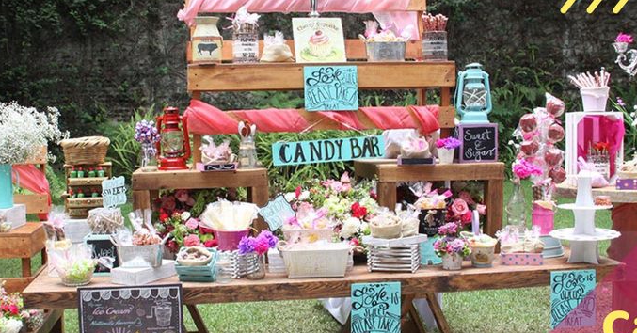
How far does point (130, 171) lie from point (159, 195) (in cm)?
544

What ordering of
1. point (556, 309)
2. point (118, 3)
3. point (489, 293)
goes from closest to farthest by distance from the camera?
point (556, 309)
point (489, 293)
point (118, 3)

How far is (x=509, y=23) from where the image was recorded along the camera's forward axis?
1062 centimetres

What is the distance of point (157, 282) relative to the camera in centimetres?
317

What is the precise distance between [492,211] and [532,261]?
527 millimetres

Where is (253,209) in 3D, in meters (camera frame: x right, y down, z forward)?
(-0.28, 0.18, 3.45)

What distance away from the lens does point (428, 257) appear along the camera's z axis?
11.3 ft

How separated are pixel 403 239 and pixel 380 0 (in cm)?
138

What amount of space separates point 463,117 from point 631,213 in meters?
0.92

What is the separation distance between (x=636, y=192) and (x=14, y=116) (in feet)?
9.25

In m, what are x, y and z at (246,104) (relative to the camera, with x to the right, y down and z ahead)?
(-0.91, -0.78, 10.18)

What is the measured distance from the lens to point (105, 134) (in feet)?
31.4

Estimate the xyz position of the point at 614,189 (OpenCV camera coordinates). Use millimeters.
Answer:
(1316, 103, 3653)

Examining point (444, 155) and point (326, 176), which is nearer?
point (444, 155)

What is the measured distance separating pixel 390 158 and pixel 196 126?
1052mm

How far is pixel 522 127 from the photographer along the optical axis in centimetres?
400

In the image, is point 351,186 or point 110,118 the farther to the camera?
point 110,118

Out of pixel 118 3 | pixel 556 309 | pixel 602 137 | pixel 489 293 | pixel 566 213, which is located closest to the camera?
pixel 556 309

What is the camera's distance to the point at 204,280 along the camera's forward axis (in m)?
3.17

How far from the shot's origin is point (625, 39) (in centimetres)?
455

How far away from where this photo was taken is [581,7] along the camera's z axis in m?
10.7

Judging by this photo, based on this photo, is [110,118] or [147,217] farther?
[110,118]

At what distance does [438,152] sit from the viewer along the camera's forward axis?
3.87 metres
